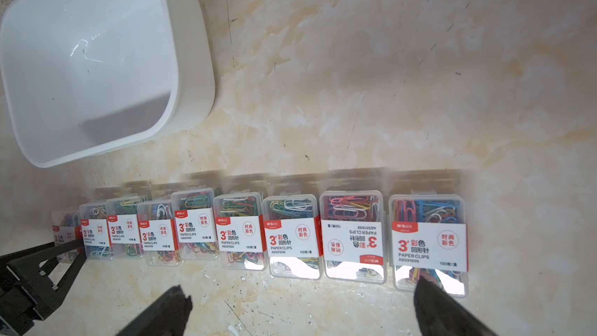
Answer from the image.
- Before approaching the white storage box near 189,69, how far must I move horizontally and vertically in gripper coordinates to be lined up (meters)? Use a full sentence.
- The in-plane displacement from the gripper axis to the white storage box near 189,69 amounts to 0.099 m left and 0.065 m up.
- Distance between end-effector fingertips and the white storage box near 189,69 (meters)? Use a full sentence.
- The gap from the gripper tips to the white storage box near 189,69 is around 0.195 m.
